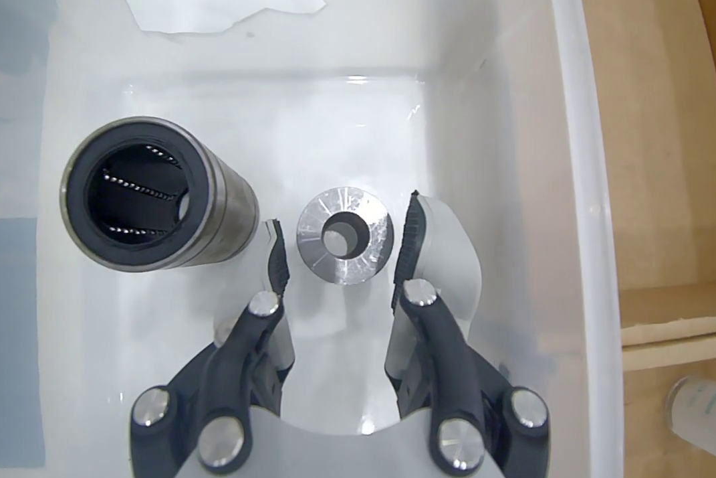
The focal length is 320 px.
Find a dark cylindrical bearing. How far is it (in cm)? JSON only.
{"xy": [148, 199], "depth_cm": 13.7}
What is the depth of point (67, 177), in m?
0.10
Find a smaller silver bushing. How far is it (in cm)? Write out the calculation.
Position in the image: (343, 235)
Endpoints: (296, 235), (393, 235)
Apparent size = 393 - 296 = 97 px
Physical size ≈ 3.6 cm
Depth = focal length · physical size / apparent size = 320 · 3.6 / 97 = 11.9 cm
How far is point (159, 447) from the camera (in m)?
0.06
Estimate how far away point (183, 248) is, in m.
0.10
